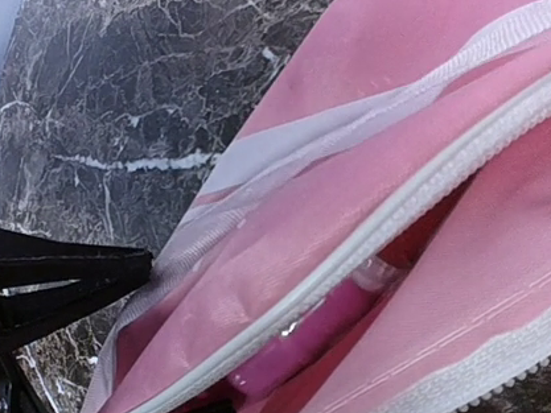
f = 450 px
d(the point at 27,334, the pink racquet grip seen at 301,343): 4in
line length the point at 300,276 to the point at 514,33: 3in
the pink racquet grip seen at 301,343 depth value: 4in
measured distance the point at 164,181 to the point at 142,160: 1in
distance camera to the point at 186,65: 8in
